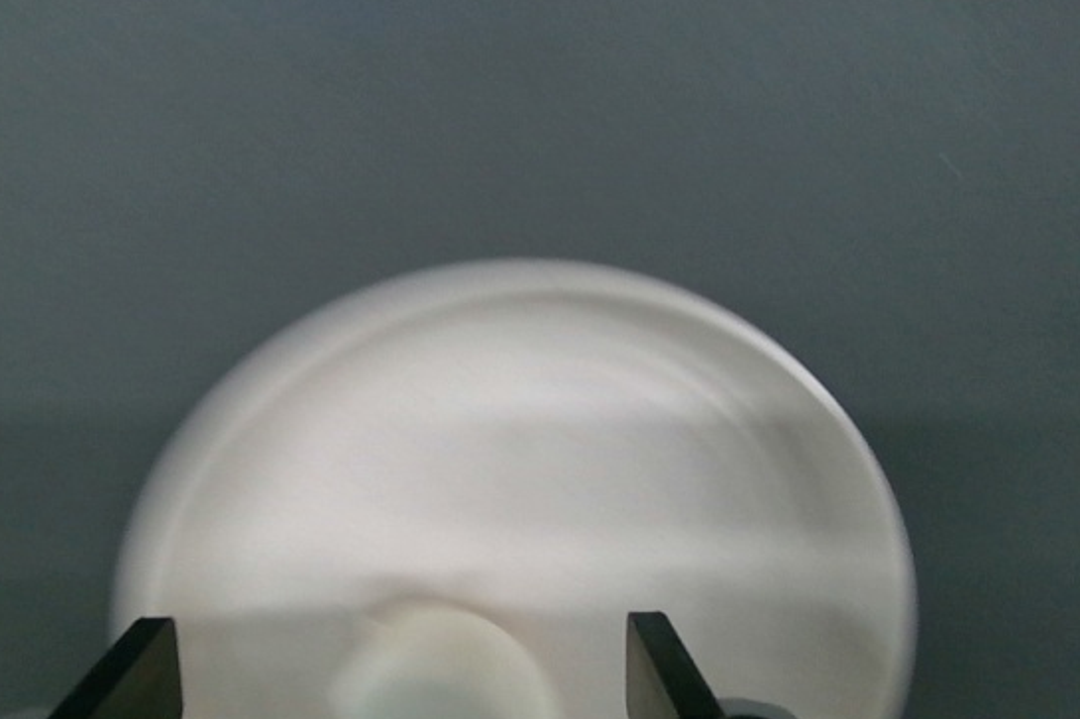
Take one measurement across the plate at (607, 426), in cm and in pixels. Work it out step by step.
Actual size: about 22.5 cm
Edges: (121, 551), (910, 551)
Size in the image = 910 - 121 = 789 px
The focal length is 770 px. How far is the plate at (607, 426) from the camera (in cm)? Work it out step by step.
Depth = focal length * actual size / size in the image = 770 * 22.5 / 789 = 22.0 cm
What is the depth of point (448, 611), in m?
0.215
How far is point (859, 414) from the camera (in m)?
0.213
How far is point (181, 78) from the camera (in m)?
0.186
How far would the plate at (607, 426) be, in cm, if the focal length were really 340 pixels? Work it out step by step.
Depth = focal length * actual size / size in the image = 340 * 22.5 / 789 = 9.7 cm
